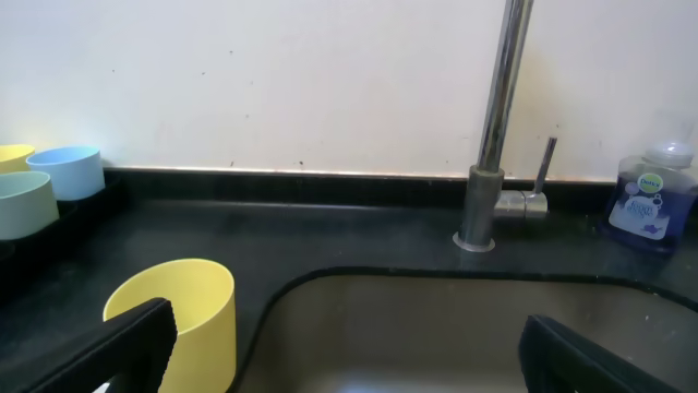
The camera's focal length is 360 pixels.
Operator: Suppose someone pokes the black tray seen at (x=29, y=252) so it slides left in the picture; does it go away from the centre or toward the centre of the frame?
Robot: Away from the centre.
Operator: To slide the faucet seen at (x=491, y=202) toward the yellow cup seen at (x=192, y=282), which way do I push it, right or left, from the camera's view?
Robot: Left.
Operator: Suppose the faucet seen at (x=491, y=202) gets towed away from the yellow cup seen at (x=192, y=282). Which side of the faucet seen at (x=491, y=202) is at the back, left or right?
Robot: Left.
